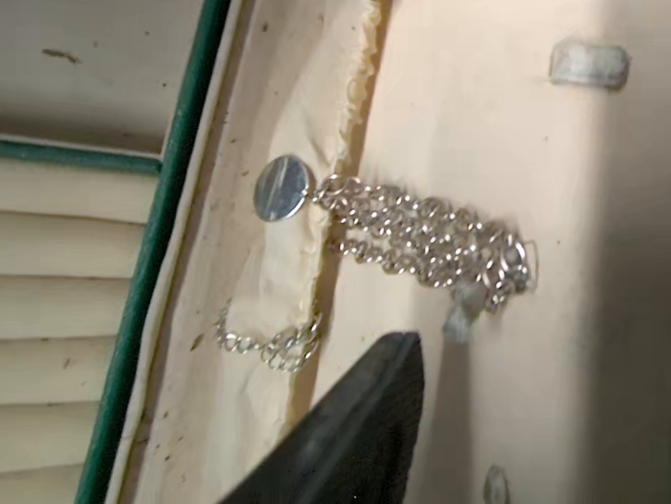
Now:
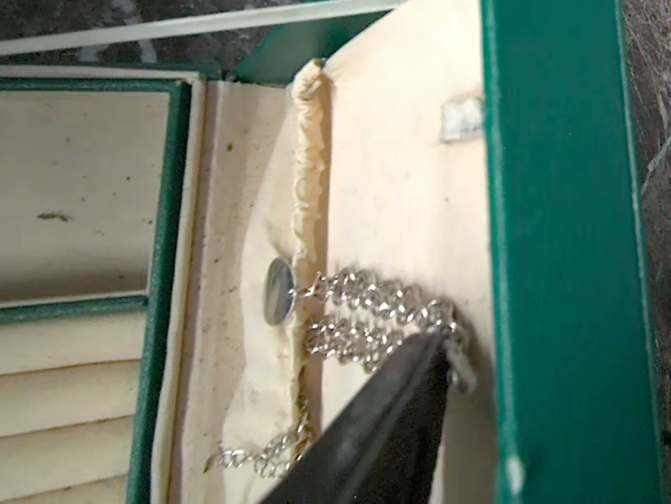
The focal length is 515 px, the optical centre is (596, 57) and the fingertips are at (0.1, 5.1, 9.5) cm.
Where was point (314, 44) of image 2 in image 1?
out of view
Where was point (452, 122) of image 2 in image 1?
[578, 65]
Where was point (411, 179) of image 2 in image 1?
[495, 109]
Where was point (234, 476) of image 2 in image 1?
[235, 361]
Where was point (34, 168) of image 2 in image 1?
out of view
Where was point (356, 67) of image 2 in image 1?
out of view
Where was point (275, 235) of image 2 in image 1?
[313, 131]
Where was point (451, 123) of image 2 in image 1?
[576, 66]
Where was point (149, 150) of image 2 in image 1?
[177, 10]
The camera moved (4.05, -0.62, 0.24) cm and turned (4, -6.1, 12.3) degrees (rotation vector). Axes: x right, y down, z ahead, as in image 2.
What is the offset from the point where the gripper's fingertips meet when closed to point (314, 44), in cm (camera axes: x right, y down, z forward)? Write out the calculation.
Same point in image 1: out of view, so can't triangulate
Depth ≈ 15.4 cm
Right of the camera = (x − centre x) × depth ÷ focal length = (314 − 596) × 15.4 ÷ 515 = -8.4 cm
Down from the camera = (y − centre y) × depth ÷ focal length = (44 − 57) × 15.4 ÷ 515 = -0.4 cm
From the fingertips = (right, down, depth) − fingertips = (-8.4, -0.4, 15.4) − (0.1, 5.1, 9.5) = (-8.5, -5.5, 5.9) cm
Would closing now pinch that exact spot? no
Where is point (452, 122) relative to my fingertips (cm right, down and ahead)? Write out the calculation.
Same point in image 1: (578, 65)
Lens distortion: small
Corrected for the turn = (578, 65) rotated by (-4, 6.1, -12.3) degrees = (639, 99)
Disparity in x = 639 − 452 = 187 px
Pixels from centre = 639 − 596 = 43 px
Depth = (focal length × move right − pixels from centre × move ahead) ÷ disparity = (515 × 4.05 − 43 × 0.24) ÷ 187 = (2085.75 − 10.32) ÷ 187 = 2075.43 ÷ 187 = 11.1 cm
Right of the camera = (x − centre x) × depth ÷ focal length = (452 − 596) × 11.1 ÷ 515 = -3.1 cm
Down from the camera = (y − centre y) × depth ÷ focal length = (122 − 57) × 11.1 ÷ 515 = 1.4 cm
From the fingertips = (right, down, depth) − fingertips = (-3.1, 1.4, 11.1) − (0.1, 5.1, 9.5) = (-3.2, -3.7, 1.6) cm
Would closing now pinch that exact spot? no
